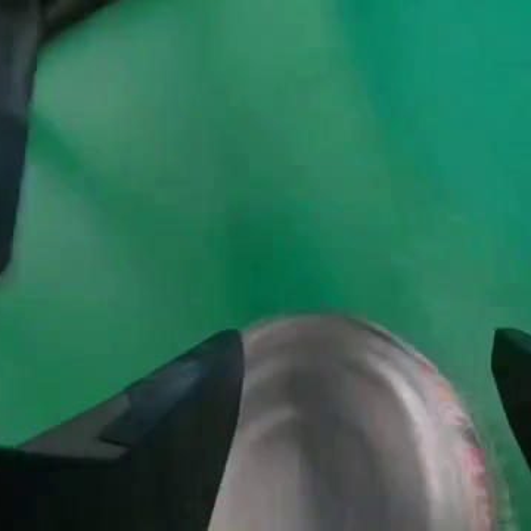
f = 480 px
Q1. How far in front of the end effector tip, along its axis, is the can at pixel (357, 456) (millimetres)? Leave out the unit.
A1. 8

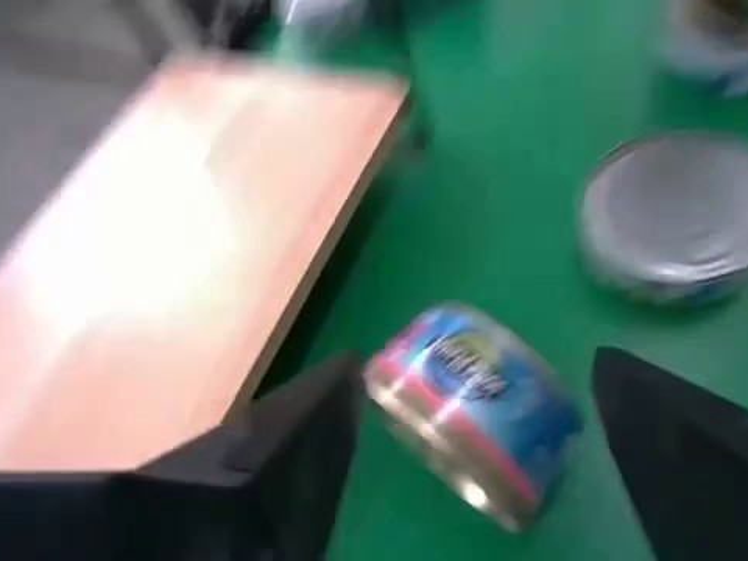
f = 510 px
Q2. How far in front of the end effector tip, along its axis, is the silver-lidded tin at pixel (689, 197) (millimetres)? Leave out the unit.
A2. 139

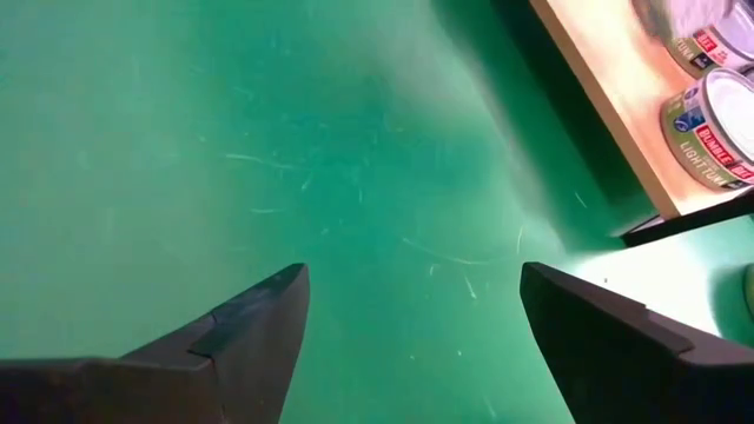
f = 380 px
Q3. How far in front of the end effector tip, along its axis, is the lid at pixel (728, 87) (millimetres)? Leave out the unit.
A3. 187

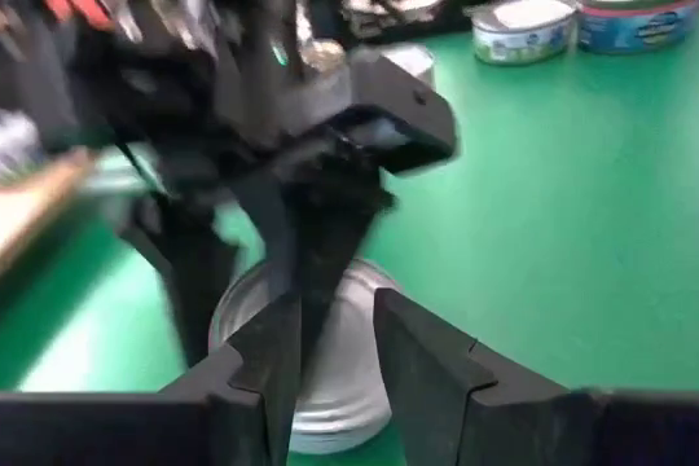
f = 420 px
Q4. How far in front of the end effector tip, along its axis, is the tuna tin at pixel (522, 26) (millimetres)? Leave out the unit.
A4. 310

